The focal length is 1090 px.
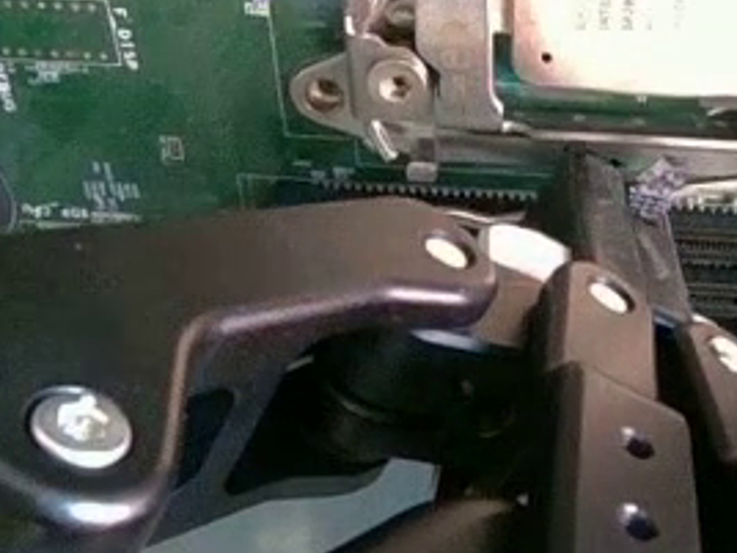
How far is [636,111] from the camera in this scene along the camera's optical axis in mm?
150

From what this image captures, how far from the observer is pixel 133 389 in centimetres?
8.0

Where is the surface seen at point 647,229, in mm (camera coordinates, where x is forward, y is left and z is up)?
(140, -37, 6)

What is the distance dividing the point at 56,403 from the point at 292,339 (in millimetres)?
25

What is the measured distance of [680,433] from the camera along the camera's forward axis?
3.75 inches

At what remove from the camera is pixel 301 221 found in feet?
0.349

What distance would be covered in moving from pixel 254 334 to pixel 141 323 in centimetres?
1.0

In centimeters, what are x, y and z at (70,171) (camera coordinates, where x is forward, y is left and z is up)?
(18.1, 4.7, 1.7)

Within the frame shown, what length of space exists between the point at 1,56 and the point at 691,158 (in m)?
0.103

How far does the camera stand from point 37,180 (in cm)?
18.4

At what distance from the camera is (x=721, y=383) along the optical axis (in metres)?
0.112

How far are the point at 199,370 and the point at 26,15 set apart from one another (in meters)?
0.096

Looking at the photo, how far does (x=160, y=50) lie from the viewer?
164mm

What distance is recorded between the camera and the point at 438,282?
0.106 metres

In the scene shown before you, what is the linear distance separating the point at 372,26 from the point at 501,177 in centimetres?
3.1

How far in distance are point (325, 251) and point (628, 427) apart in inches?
1.28

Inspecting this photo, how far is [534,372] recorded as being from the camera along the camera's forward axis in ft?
0.344

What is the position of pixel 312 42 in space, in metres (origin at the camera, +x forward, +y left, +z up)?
(0.157, 0.008, 0.033)
